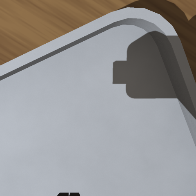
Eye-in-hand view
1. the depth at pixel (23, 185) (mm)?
224
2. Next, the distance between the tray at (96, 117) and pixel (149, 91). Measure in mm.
56
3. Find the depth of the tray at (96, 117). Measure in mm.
204
